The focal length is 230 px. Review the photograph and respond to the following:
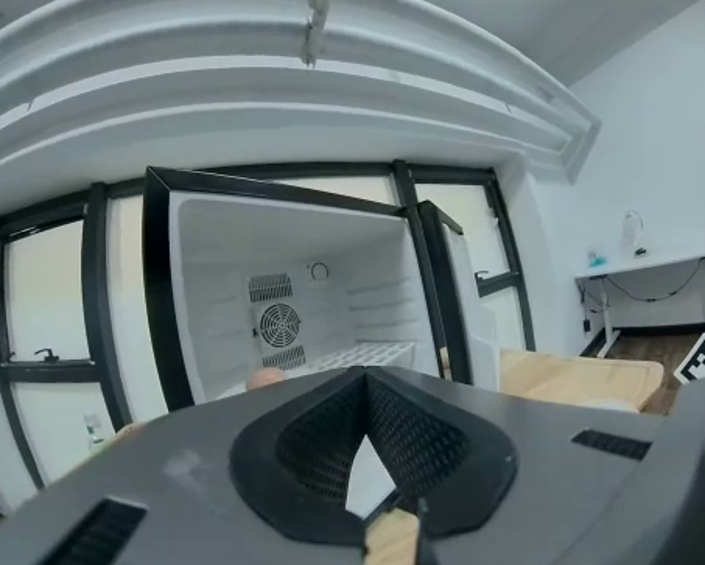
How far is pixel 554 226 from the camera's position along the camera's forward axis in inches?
55.00

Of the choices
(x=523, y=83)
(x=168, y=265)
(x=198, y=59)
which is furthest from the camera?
(x=523, y=83)

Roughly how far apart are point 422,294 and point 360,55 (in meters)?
0.96

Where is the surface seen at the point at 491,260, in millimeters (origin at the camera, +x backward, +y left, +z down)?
(-1543, -999, -141)

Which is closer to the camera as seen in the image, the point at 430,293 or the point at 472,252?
the point at 430,293

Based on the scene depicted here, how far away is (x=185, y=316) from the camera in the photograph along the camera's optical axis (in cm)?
16.6

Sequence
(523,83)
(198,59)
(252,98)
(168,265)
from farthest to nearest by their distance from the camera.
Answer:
(523,83)
(252,98)
(198,59)
(168,265)

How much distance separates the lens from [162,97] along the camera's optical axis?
0.64m

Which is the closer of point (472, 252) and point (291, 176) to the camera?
point (291, 176)

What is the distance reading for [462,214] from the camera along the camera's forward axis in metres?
1.48

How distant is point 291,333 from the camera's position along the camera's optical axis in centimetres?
44.6

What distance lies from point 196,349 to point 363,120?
1.12m

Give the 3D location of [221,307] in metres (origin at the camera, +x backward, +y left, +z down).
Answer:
(-0.369, 0.219, 0.045)

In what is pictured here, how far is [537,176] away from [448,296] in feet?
5.85

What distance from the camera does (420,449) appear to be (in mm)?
76

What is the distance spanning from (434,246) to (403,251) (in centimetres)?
5.8

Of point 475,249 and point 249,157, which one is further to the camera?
point 475,249

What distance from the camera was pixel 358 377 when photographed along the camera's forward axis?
0.342 ft

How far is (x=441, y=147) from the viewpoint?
3.902 feet

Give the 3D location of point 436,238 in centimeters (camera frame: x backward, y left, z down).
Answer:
(-40.5, -15.2, -7.7)

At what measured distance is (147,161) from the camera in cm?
76.4

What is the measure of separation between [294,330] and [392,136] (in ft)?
3.47

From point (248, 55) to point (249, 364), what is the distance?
996mm
